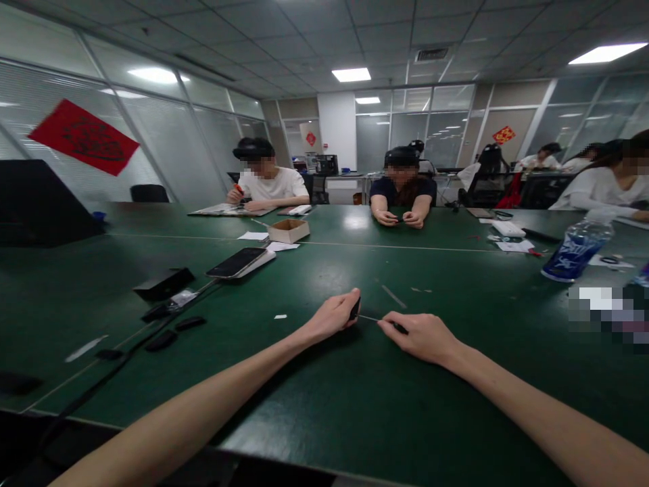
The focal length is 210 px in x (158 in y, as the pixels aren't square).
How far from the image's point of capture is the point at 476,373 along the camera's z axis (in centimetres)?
23.7

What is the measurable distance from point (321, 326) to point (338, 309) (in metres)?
0.041

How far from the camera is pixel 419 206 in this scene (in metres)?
0.959

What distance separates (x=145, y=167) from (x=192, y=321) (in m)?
4.050

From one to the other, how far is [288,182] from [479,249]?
1.236m

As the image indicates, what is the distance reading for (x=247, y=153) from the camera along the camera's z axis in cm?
130.1

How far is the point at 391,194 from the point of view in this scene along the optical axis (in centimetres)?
121.7

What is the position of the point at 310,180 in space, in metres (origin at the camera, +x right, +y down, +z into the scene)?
(-0.087, -0.580, 1.500)

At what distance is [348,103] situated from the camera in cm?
418.0

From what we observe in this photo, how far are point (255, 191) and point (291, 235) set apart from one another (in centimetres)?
95.8

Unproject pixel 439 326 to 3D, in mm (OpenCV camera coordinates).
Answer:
(173, 166, 292)

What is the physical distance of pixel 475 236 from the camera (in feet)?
2.304

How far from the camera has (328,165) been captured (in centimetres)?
314.2

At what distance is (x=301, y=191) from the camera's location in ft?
4.591

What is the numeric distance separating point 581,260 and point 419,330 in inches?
18.59

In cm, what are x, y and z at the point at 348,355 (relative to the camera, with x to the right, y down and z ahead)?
(3.8, 22.9, 32.0)

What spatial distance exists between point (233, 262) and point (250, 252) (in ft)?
0.197

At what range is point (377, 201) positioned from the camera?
3.467 ft
